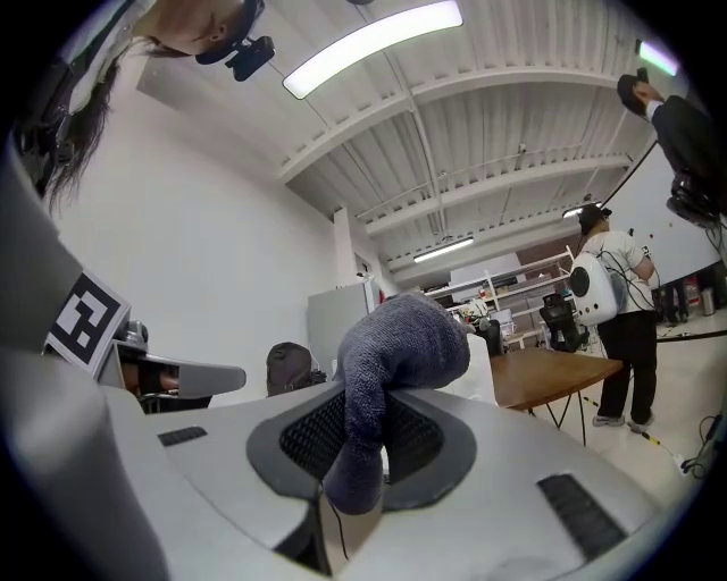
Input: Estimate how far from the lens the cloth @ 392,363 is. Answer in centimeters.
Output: About 9.0 centimeters
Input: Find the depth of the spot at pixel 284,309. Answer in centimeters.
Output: About 125.2 centimeters
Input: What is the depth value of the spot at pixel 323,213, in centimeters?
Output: About 236.3 centimeters
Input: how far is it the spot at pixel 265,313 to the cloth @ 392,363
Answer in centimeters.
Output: About 123.9 centimeters
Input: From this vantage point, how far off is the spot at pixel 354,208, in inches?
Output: About 95.1 inches
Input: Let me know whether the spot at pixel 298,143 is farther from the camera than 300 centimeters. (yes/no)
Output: No
